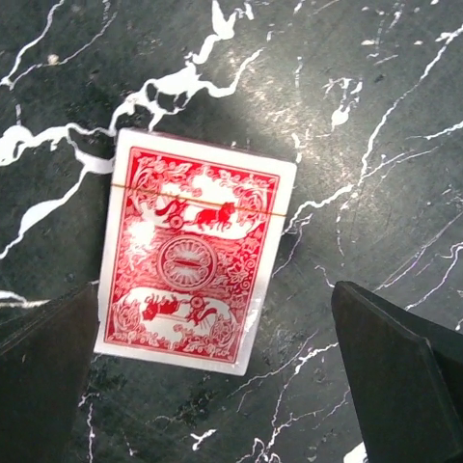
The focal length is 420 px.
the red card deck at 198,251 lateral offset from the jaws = 0.7 centimeters to the left
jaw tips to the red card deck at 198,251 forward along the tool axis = 1.7 centimeters
